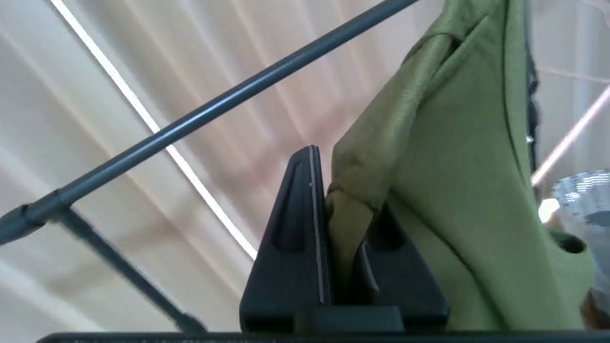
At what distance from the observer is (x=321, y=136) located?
30.06 inches

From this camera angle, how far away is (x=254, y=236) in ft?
2.630

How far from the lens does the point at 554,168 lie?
109.4cm

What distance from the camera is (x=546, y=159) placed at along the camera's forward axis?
3.478ft

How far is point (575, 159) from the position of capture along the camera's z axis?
3.663 ft

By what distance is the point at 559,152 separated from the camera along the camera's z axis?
1.069 metres
